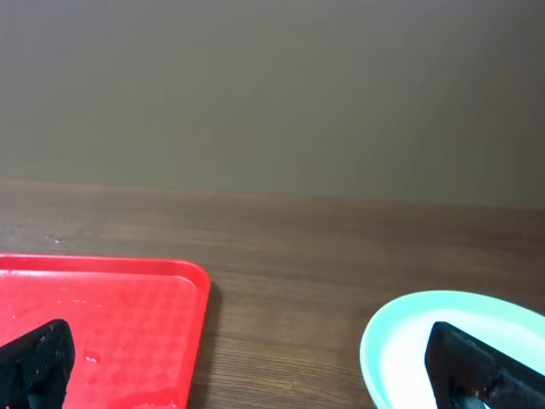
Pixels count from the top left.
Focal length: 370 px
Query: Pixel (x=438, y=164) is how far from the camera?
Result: It's about 594 millimetres away.
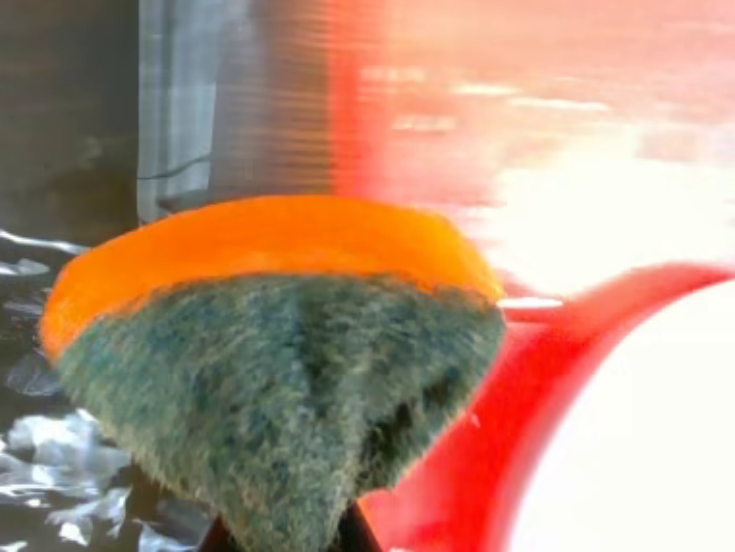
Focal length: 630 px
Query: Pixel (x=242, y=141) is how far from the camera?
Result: It's about 151 millimetres away.
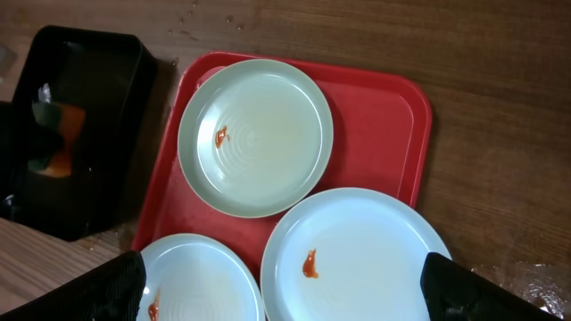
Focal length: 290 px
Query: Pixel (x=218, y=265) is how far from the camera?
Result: It's about 327 millimetres away.
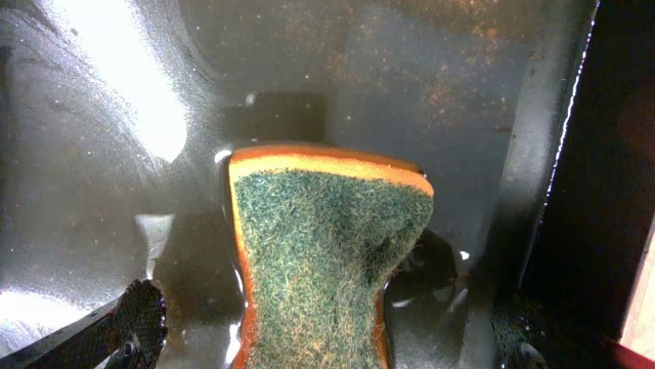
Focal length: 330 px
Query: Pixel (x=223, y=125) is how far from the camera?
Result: It's about 100 millimetres away.
